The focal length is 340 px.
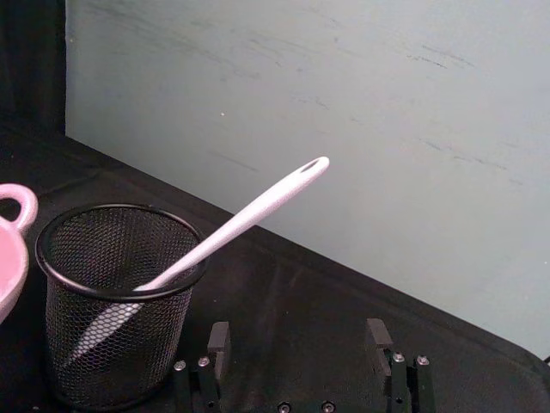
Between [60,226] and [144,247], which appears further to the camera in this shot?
[144,247]

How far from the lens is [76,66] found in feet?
2.67

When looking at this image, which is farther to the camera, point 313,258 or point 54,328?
point 313,258

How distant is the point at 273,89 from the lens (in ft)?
2.26

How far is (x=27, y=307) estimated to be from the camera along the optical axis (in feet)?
0.85

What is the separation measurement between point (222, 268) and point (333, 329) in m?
0.13

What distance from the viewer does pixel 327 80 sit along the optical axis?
0.65m

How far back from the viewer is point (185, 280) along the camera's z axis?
0.590ft

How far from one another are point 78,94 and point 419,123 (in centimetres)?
79.9

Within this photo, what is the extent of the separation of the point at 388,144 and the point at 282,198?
54.5cm

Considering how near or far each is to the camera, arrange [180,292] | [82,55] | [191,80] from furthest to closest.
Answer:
1. [82,55]
2. [191,80]
3. [180,292]

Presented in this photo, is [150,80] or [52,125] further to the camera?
[52,125]

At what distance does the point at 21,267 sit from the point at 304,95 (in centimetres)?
57.9

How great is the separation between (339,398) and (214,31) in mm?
678

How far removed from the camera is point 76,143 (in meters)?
0.48

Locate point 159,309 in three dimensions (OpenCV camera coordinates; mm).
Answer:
(-59, 53, 174)

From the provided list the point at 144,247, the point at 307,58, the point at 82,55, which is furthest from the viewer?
the point at 82,55

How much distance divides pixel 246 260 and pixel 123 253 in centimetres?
16.9

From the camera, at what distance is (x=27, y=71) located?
0.77m

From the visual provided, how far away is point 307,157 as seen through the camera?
0.72m

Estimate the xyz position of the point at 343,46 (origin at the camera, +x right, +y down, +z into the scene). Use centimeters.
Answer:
(12.7, -29.6, 62.2)

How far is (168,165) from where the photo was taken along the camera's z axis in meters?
0.83

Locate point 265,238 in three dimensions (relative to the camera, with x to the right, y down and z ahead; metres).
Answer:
(-0.011, 0.040, 0.426)
